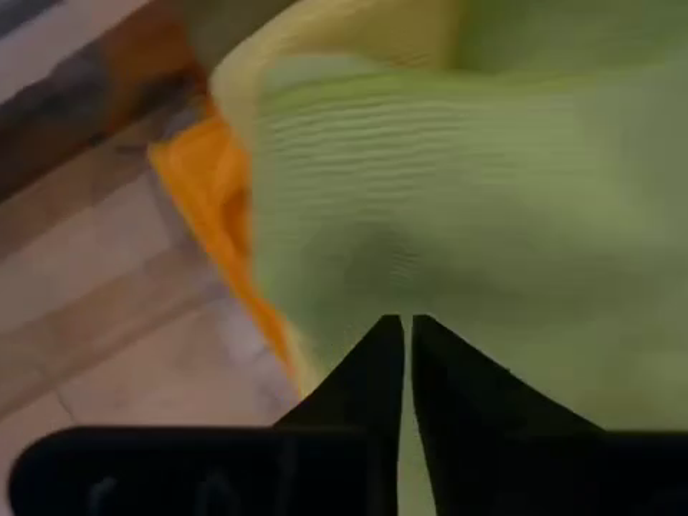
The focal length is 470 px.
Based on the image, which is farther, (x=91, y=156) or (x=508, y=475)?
(x=91, y=156)

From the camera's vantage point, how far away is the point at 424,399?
0.293ft

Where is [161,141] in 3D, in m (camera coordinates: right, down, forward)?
(-0.058, -0.037, 0.152)

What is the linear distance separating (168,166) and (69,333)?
0.077m

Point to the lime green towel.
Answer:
(389, 280)

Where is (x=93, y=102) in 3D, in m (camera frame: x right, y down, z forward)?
(-0.077, -0.048, 0.148)

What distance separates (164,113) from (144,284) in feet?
0.191

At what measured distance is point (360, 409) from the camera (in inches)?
2.48

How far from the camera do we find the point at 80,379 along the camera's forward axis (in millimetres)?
176

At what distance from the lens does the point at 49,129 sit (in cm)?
15.1

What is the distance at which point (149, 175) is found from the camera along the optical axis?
0.155 meters

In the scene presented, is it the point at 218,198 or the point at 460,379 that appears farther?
the point at 218,198

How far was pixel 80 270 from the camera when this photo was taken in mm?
165

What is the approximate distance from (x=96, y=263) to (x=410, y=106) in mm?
122

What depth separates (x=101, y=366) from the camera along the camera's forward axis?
0.572ft

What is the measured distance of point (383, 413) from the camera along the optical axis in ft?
0.207

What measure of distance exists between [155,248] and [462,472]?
0.422ft

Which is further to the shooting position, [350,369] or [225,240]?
[225,240]
